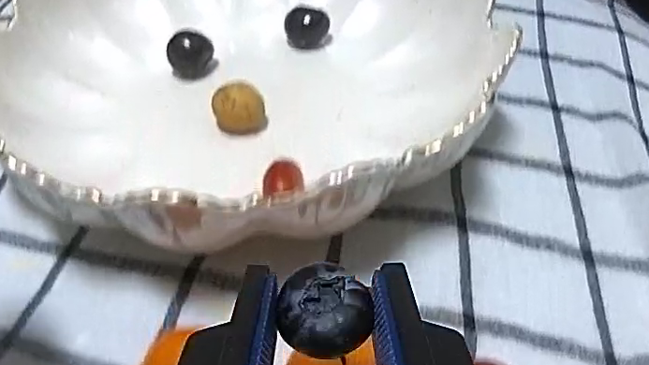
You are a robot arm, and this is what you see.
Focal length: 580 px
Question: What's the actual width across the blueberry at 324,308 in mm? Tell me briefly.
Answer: Side to side, the width of the blueberry at 324,308 is about 20 mm.

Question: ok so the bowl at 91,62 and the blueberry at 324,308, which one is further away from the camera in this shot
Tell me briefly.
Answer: For the bowl at 91,62 versus the blueberry at 324,308, the deeper object is the bowl.

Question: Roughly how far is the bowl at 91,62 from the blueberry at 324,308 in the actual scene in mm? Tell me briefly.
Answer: The distance of the bowl at 91,62 from the blueberry at 324,308 is about 283 mm.

